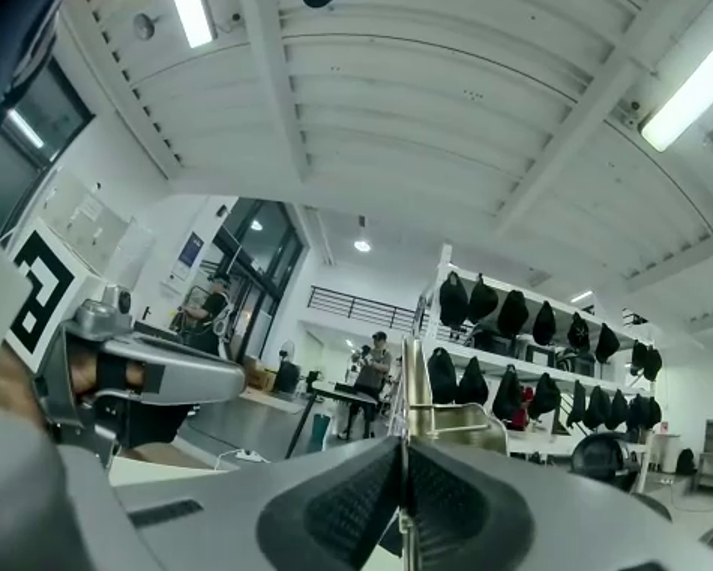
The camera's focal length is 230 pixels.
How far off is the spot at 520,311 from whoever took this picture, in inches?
Around 37.7 in.

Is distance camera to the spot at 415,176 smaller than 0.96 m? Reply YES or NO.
NO.

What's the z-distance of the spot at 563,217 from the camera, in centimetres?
Around 153.7 cm.

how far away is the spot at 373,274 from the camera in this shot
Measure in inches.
Around 264.1 in.

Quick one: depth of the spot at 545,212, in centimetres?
Around 160.5 cm.

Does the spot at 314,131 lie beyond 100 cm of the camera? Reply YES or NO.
YES.

